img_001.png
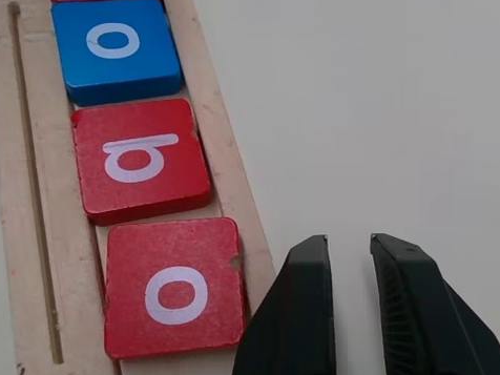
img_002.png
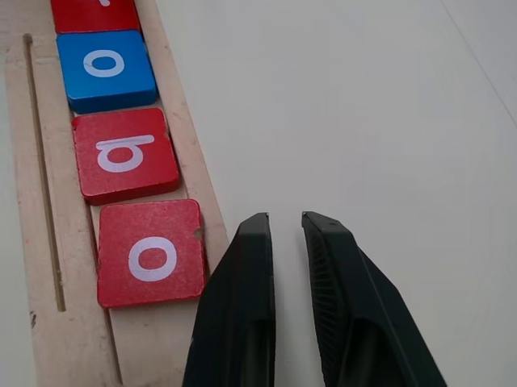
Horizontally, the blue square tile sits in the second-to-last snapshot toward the left.
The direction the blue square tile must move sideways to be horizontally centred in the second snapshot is right.
